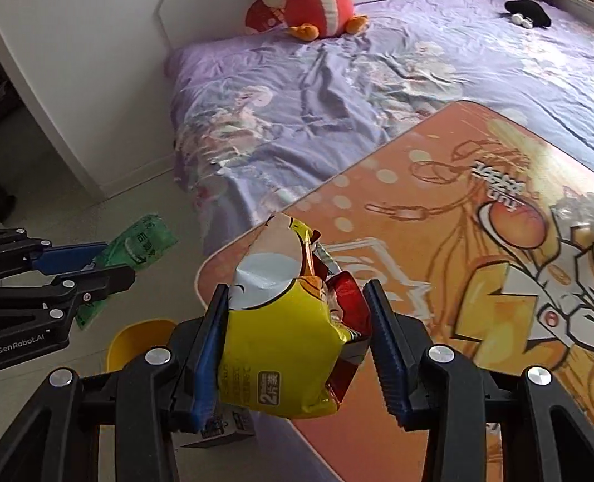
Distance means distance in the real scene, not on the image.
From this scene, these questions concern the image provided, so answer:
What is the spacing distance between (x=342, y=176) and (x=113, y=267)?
0.701ft

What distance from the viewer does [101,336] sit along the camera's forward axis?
1084mm

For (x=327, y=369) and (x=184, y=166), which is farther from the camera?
(x=184, y=166)

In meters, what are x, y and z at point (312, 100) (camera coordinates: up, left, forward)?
(0.356, -0.038, 0.820)

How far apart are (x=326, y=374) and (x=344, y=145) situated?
0.662m

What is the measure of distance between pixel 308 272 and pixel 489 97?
2.956 ft

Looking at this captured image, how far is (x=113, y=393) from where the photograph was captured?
0.213 ft

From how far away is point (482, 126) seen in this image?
33.5cm

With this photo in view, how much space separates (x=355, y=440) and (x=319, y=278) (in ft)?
0.434

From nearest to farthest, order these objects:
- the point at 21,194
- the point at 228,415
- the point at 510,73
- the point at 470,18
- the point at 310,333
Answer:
1. the point at 310,333
2. the point at 228,415
3. the point at 510,73
4. the point at 470,18
5. the point at 21,194

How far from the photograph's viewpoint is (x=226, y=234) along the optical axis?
0.609m

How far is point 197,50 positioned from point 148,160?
2.095 ft

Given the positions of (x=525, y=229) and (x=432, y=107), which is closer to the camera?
(x=525, y=229)

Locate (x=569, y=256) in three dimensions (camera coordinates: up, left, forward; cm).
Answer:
(-2.0, -23.1, 22.4)

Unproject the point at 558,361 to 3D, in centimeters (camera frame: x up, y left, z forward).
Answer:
(-9.1, -18.2, 17.9)

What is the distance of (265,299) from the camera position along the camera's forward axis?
100 mm

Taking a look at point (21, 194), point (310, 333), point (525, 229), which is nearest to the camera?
point (310, 333)

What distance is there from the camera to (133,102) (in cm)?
121.1

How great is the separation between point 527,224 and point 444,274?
0.323 ft

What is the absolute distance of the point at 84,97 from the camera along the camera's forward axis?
1.096 m

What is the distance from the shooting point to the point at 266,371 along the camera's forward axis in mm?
91

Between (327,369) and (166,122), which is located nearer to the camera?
(327,369)

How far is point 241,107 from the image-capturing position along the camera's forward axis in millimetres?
800
